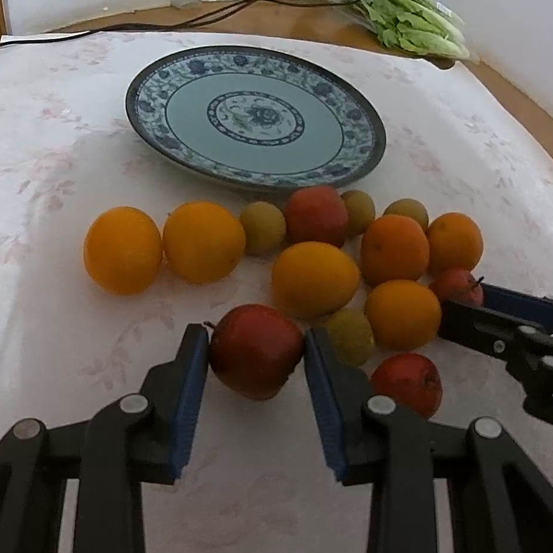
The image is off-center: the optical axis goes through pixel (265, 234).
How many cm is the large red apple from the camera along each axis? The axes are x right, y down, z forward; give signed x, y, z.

(0.1, 3.3, 10.9)

